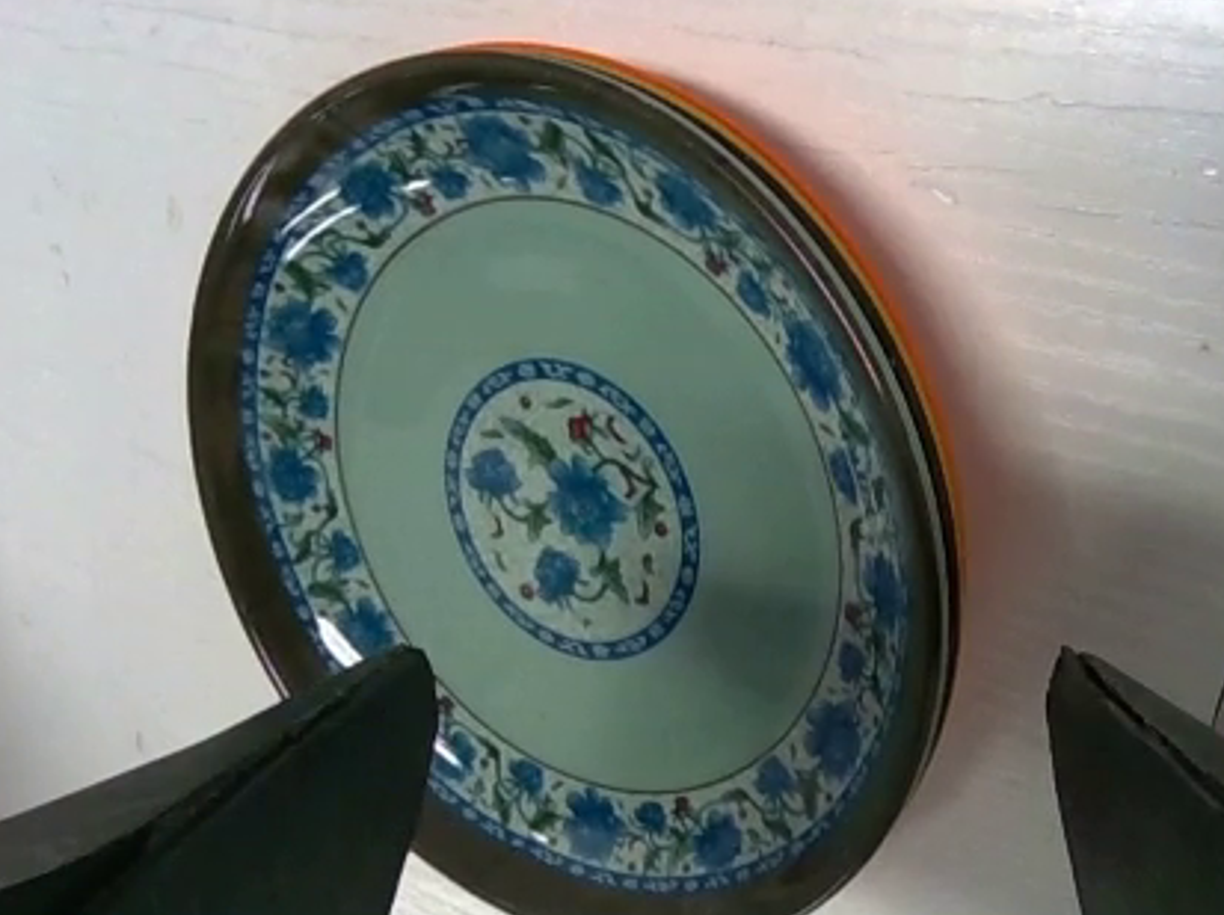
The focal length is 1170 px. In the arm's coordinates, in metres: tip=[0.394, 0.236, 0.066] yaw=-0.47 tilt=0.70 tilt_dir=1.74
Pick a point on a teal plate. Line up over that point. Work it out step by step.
Teal plate: at (546, 413)
Where the gripper would land: (837, 601)
Gap right in the image ≈ -0.054 m
Gap up in the image ≈ 0.022 m
Image right, in the arm's axes = (cos(yaw), sin(yaw)) = (cos(-0.47), sin(-0.47)) = (0.892, -0.453)
Image up, in the arm's axes = (-sin(yaw), cos(yaw)) = (0.453, 0.892)
Move = gap right × image right + gap up × image up = -0.054 × (0.892, -0.453) + 0.022 × (0.453, 0.892) = (-0.038, 0.044) m
Goal = tip + move = (0.394, 0.236) + (-0.038, 0.044) = (0.356, 0.280) m
Distance to move = √((-0.038)² + 0.044²) = 0.058 m
Lined up to begin with (within 0.02 m)? 0.058 ≥ 0.02, so no
